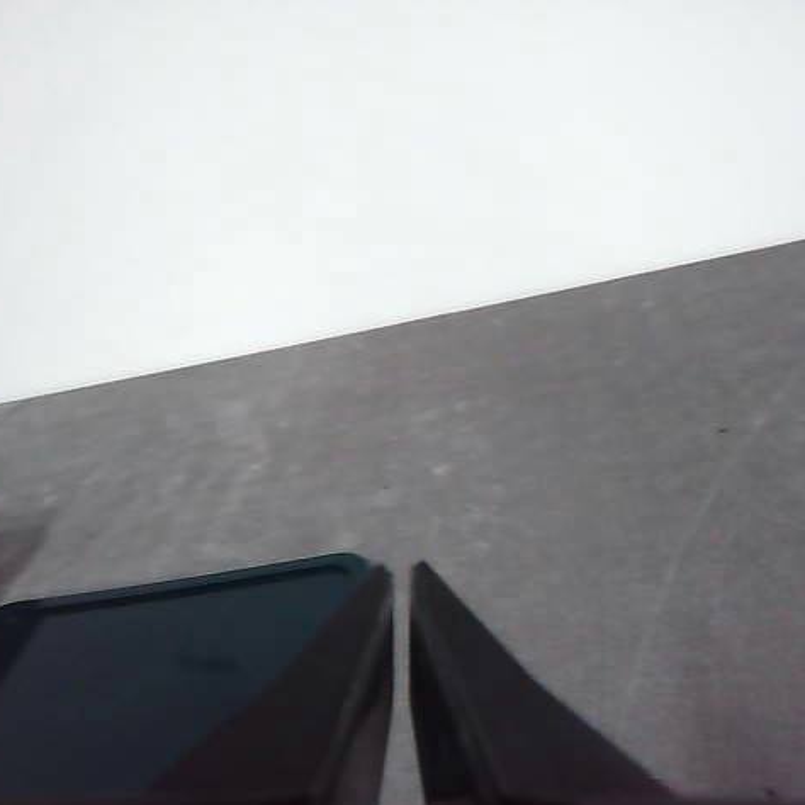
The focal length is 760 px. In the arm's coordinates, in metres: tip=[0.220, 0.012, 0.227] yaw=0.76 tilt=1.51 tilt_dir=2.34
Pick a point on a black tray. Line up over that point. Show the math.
Black tray: pixel (148, 681)
Spot straight below the gripper: below the image
Error right in the image: about -0.192 m
Error up in the image: about 0.216 m
Image right, in the arm's axes = (cos(yaw), sin(yaw)) = (cos(0.76), sin(0.76)) = (0.725, 0.689)
Image up, in the arm's axes = (-sin(yaw), cos(yaw)) = (-0.689, 0.725)
Move = error right * image right + error up * image up = -0.192 * (0.725, 0.689) + 0.216 * (-0.689, 0.725) = (-0.288, 0.024) m
Goal = tip + move = (0.220, 0.012) + (-0.288, 0.024) = (-0.068, 0.036) m
Distance to move = sqrt((-0.288)^2 + 0.024^2) = 0.289 m
Lined up to begin with (within 0.02 m)? 0.289 >= 0.02, so no
